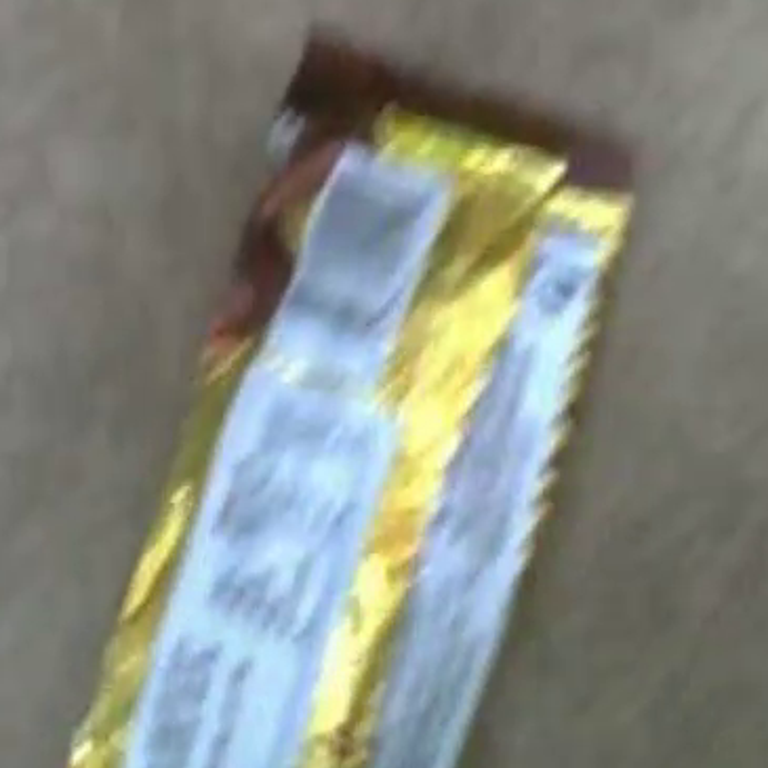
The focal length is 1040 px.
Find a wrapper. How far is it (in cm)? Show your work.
Location: (434, 230)
Opposite edges: (130, 582), (477, 694)
Apparent span = sqrt((477 - 130)**2 + (694 - 582)**2) = 365 px
Physical span ~ 6.8 cm
Depth = focal length * physical span / apparent span = 1040 * 6.8 / 365 = 19.4 cm
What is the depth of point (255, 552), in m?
0.193
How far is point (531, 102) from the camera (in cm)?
21.7
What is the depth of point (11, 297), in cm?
22.8
